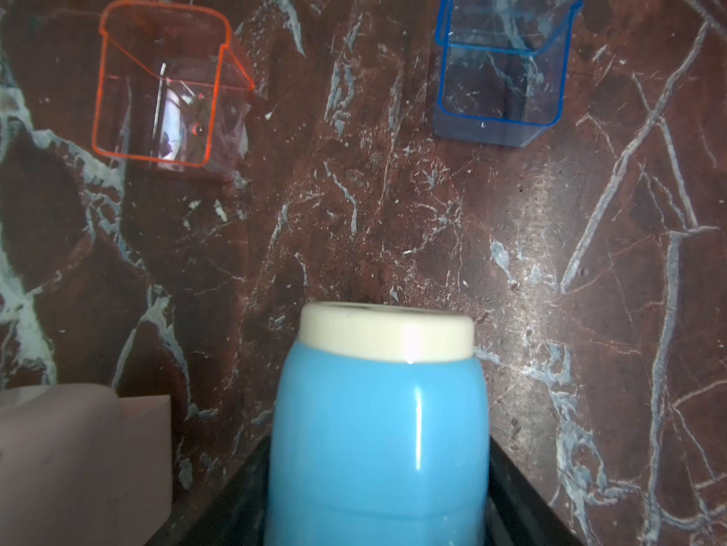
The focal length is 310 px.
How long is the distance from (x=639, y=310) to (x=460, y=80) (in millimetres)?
135

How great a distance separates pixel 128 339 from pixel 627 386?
240 mm

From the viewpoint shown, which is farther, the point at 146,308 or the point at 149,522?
the point at 146,308

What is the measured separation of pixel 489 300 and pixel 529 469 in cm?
7.5

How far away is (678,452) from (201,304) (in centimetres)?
23.3

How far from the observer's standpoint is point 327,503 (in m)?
0.06

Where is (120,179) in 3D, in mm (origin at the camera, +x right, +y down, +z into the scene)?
(-124, -44, 160)

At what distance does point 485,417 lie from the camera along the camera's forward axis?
0.07 metres

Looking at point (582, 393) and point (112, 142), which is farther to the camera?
point (112, 142)

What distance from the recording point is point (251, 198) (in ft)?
0.51

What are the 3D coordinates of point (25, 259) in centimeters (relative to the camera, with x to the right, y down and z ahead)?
(-17.2, -0.7, 16.1)

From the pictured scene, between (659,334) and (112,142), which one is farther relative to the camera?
(112,142)

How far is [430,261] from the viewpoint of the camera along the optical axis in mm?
147

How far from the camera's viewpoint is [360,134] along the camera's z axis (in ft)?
0.50

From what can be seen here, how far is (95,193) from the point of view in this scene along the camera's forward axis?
16.0 centimetres

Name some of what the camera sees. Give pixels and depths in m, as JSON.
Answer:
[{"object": "pink sharpener", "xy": [47, 462], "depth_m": 0.092}]

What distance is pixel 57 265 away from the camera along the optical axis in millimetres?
160

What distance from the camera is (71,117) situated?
16.4 cm
